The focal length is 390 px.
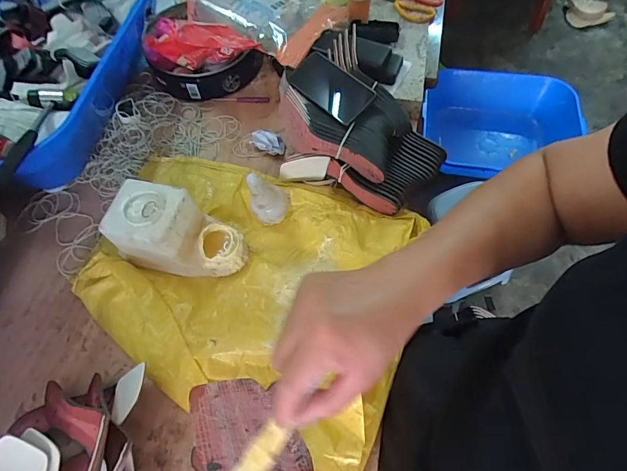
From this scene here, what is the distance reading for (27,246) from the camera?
0.755m

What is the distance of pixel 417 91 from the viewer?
80.7cm

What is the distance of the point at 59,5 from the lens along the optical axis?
2.800ft

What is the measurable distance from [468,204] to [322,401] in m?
0.212

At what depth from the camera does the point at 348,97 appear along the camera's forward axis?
2.586 feet

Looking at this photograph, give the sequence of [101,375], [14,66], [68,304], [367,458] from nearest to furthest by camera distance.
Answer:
[367,458] → [101,375] → [68,304] → [14,66]

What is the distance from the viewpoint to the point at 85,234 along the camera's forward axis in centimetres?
74.1

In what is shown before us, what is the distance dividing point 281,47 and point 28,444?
80.0 cm

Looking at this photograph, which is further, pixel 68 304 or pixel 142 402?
pixel 68 304

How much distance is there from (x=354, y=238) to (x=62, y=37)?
2.536 ft

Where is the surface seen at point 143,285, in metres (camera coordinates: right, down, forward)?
(-0.282, 0.082, 0.653)

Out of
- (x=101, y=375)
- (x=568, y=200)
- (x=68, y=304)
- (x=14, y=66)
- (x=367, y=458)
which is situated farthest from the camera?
(x=14, y=66)

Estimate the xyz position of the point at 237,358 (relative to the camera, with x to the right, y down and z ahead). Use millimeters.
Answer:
(-114, 184, 587)

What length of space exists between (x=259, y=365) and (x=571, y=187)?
465mm

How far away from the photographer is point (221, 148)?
0.834m

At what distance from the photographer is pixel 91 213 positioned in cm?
77.1

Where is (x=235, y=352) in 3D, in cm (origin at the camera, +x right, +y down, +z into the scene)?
(-11.6, 17.4, 58.6)

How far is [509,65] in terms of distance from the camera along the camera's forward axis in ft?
5.809

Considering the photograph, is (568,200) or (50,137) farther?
(50,137)

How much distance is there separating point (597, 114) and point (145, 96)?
1.870m

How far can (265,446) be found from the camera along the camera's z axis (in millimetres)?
286

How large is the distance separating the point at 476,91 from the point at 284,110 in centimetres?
124.7

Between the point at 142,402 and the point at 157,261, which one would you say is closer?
the point at 142,402
